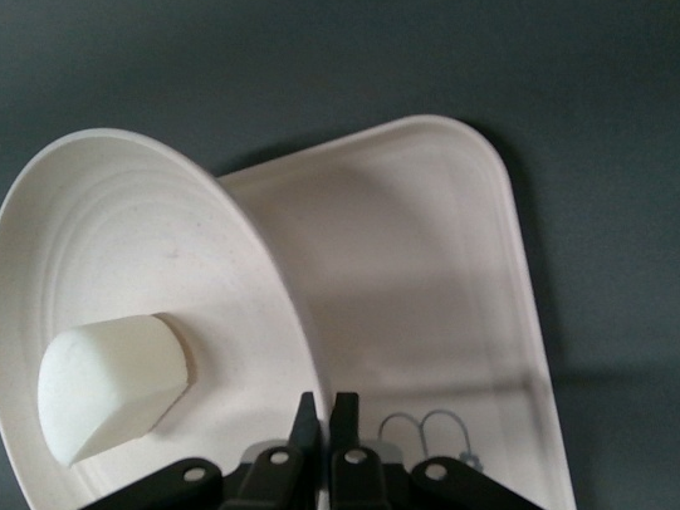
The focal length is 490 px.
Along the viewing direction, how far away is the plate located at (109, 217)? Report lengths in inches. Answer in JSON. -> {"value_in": 8.3}
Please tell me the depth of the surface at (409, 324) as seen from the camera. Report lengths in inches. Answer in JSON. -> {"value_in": 8.5}
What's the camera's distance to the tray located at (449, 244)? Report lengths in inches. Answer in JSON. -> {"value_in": 8.0}
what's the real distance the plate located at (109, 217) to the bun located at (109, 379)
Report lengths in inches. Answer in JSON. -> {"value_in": 2.7}
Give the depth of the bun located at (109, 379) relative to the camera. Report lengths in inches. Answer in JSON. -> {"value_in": 7.5}
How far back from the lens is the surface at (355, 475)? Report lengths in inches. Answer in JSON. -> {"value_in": 4.4}
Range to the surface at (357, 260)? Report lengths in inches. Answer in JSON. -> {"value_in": 8.8}
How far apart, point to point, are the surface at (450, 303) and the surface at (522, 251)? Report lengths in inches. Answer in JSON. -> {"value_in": 1.5}
